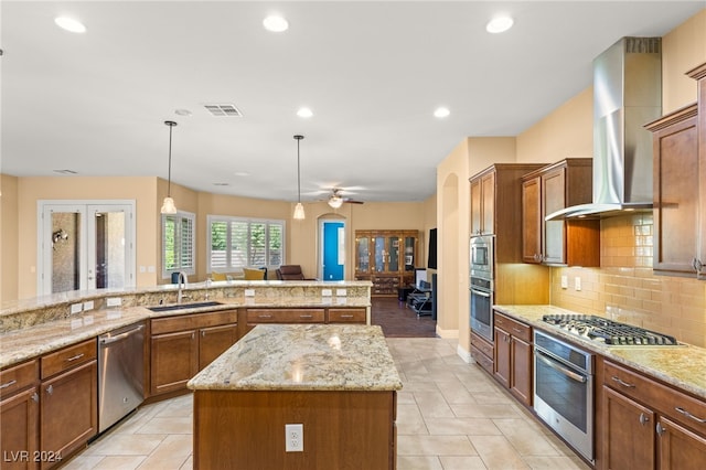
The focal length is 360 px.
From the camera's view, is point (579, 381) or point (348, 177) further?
point (348, 177)

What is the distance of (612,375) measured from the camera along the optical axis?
212cm

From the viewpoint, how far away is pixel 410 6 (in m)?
2.07

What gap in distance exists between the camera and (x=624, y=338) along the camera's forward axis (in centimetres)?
225

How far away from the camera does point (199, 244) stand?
28.4 ft

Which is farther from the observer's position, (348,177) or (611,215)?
(348,177)

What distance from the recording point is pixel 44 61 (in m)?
2.66

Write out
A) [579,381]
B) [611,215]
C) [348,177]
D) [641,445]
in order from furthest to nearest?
[348,177]
[611,215]
[579,381]
[641,445]

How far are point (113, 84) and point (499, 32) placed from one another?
10.2 feet

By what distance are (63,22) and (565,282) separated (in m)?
4.48

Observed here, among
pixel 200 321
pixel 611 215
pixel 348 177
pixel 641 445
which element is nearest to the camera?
pixel 641 445

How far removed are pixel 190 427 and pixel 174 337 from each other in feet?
2.87

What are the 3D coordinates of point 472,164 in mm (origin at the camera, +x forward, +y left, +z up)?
(4609, -1554, 909)

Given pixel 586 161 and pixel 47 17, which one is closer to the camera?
pixel 47 17

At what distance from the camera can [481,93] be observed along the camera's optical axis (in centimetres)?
328

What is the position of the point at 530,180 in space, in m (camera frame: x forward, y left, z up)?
(3.63, -1.81, 0.56)

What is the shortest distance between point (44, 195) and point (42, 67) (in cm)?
540

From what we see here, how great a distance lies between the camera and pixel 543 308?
3584 millimetres

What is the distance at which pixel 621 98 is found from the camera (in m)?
2.50

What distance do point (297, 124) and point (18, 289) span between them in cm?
676

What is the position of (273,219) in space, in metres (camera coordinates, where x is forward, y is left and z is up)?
(10.29, 2.32, 0.46)

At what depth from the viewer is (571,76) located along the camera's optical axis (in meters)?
2.98

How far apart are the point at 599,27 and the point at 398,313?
259 inches
